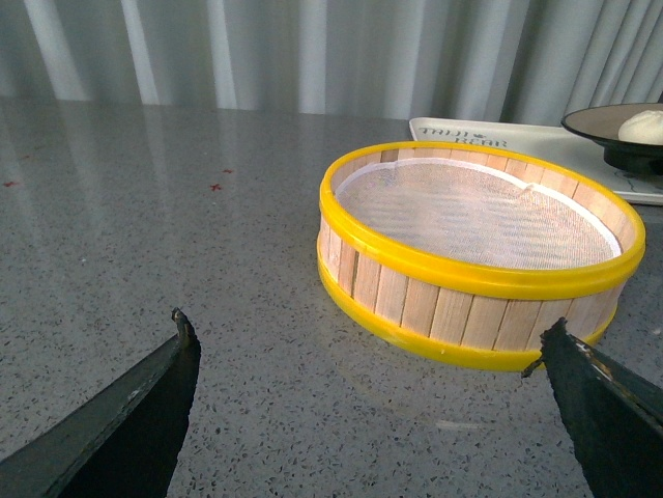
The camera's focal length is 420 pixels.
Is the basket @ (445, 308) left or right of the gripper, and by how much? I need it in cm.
5.3 to the right
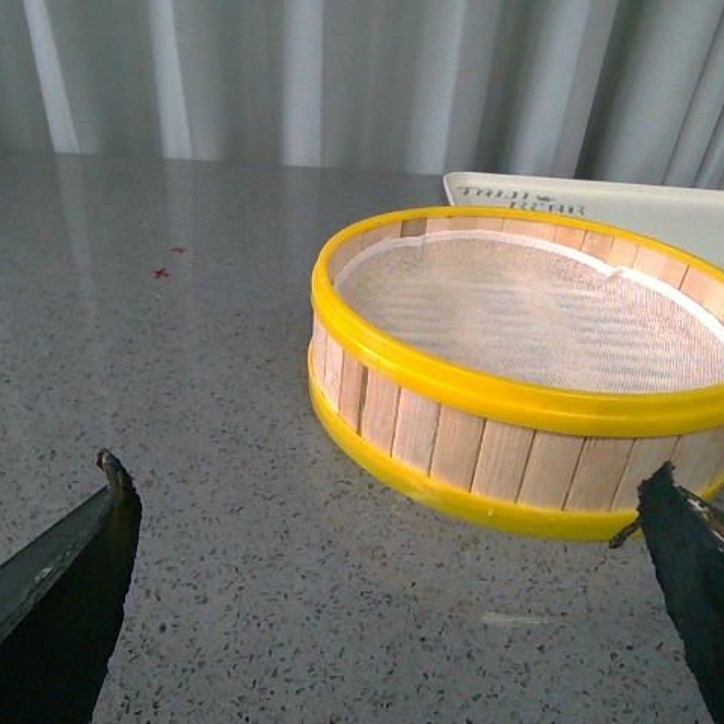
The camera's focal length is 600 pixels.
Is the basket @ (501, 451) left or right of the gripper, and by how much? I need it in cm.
5.4 to the right
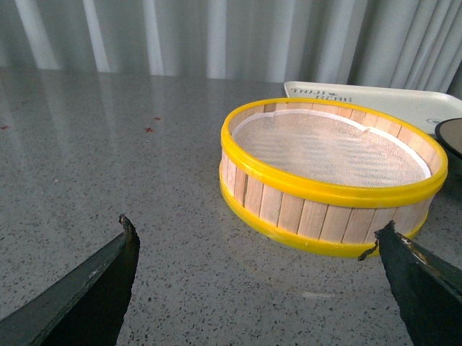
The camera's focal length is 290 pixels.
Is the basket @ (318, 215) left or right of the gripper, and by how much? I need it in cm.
5.9 to the right
